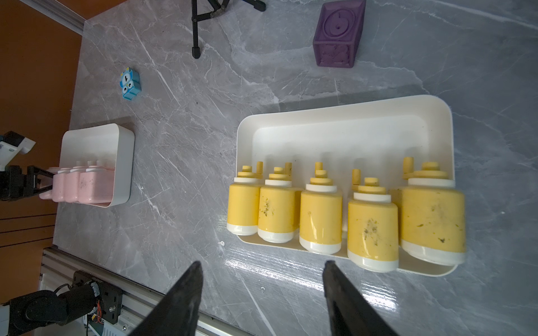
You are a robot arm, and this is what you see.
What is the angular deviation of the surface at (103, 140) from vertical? Around 90°
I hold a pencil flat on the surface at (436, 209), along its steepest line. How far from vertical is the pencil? Around 85°
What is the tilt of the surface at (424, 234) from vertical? Around 61°
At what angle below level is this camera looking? Around 68°
